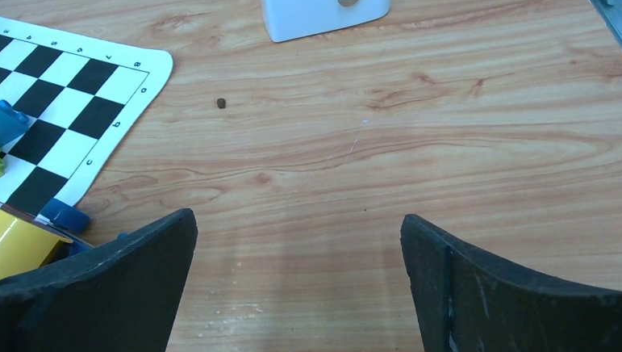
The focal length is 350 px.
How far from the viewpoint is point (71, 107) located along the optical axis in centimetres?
29.9

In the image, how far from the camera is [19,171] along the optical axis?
272 mm

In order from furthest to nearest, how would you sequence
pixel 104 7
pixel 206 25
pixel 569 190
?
pixel 104 7 → pixel 206 25 → pixel 569 190

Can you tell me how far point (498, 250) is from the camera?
7.67 inches

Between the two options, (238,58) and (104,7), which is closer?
(238,58)

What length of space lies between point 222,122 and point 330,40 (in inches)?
4.54

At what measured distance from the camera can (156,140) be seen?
10.61 inches

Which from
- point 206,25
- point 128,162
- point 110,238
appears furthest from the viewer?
point 206,25

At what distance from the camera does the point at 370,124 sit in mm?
248

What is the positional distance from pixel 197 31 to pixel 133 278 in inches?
11.30

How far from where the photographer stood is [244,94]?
27.9cm

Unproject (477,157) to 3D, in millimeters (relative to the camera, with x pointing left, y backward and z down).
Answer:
(-109, -224, -12)

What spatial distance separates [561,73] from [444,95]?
85 millimetres

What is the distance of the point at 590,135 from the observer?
22.0 cm

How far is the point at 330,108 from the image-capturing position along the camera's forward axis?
260mm

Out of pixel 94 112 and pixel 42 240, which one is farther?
pixel 94 112

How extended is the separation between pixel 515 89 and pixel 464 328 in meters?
0.216

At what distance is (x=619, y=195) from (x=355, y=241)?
156mm

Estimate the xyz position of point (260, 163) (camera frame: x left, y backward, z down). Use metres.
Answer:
(0.036, -0.246, -0.009)

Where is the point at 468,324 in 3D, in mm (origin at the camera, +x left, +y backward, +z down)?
(-38, -84, 36)

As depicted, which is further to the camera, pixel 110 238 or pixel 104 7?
pixel 104 7

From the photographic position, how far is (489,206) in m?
0.208
